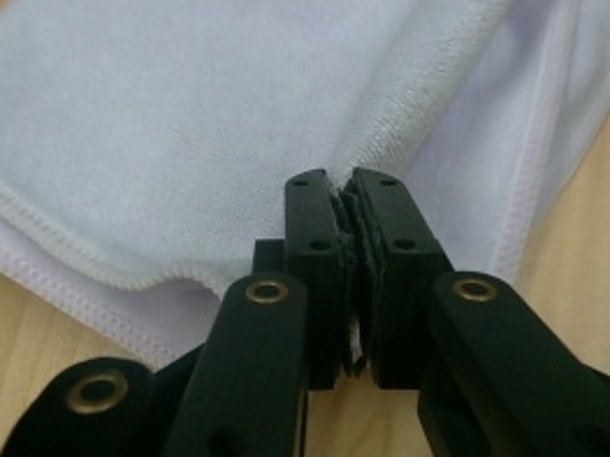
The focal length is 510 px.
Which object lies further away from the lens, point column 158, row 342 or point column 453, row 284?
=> point column 158, row 342
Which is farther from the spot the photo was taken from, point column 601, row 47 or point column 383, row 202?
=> point column 601, row 47
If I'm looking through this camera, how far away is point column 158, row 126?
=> 161 millimetres
